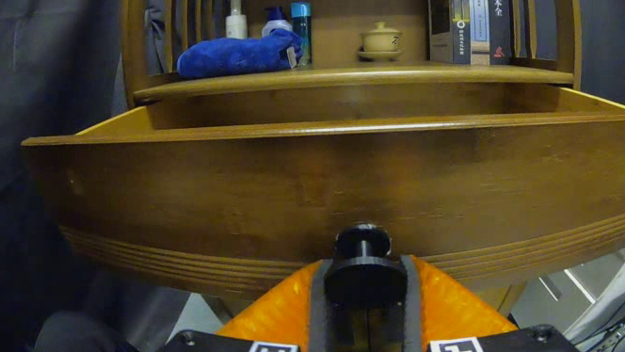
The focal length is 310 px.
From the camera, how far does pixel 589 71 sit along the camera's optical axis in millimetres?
768

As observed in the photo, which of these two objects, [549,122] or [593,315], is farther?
[593,315]

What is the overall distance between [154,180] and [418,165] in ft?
0.460

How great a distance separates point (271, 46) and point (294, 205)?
336 mm

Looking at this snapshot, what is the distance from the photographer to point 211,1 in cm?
49.5

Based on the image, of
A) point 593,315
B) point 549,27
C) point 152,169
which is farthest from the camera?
point 549,27

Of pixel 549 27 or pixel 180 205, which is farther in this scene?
pixel 549 27

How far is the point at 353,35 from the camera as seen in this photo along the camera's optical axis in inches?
23.56

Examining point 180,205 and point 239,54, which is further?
point 239,54

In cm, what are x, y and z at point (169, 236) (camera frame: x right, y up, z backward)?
(-9.0, -4.5, -17.4)

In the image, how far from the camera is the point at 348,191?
14.5cm

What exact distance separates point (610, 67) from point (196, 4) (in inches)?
55.17

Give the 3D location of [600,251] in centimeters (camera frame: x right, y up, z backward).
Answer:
(20.6, -7.6, -14.6)

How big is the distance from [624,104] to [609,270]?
0.946 m

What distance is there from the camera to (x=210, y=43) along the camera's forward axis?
0.435 meters

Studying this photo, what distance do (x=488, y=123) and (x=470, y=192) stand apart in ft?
0.133

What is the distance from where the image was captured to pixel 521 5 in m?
0.326

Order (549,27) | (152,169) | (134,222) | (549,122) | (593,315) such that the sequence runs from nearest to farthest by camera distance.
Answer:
(549,122)
(152,169)
(134,222)
(593,315)
(549,27)

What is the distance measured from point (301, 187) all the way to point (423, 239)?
2.78 inches

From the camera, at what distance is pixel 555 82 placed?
264 mm

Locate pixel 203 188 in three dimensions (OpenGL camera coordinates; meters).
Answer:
(-0.057, -0.009, -0.155)

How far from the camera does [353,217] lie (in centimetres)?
15.1

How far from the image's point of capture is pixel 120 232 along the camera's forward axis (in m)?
0.183
